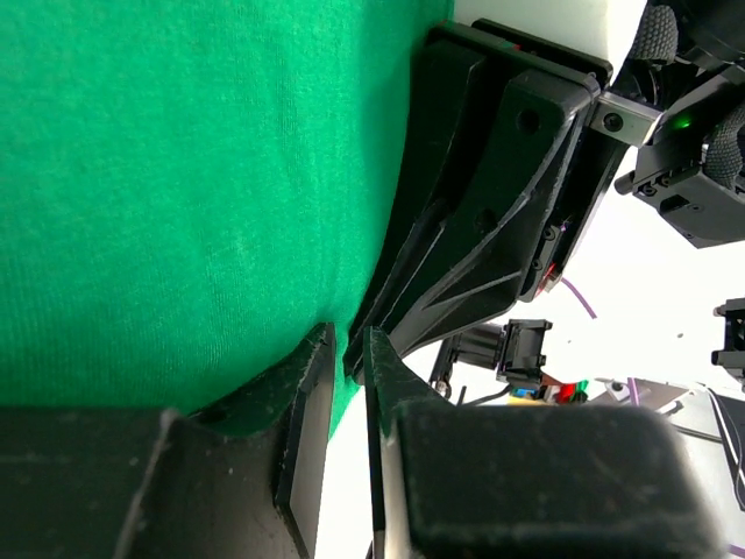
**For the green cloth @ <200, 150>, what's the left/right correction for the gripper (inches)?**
Left: 1.0 inches

